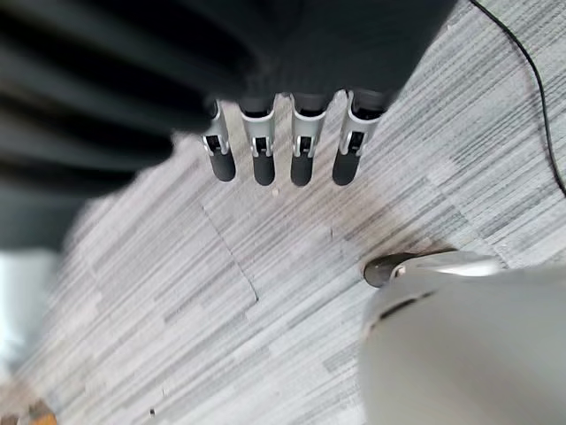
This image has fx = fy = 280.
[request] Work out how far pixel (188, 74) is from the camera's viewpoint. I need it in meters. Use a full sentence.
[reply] Relative to the camera, pixel (188, 74) sits at a depth of 0.060 m.
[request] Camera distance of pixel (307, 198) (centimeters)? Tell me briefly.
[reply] The camera sees pixel (307, 198) at a depth of 61.2 cm.
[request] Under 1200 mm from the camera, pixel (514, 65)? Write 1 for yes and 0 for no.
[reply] 1
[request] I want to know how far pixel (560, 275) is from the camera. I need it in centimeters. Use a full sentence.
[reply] Seen from the camera, pixel (560, 275) lies at a depth of 16.2 cm.
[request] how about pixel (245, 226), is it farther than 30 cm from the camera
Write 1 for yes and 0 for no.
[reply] 1
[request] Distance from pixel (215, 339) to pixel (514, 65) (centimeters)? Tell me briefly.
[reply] The Euclidean distance from pixel (514, 65) to pixel (215, 339) measures 83.7 cm.
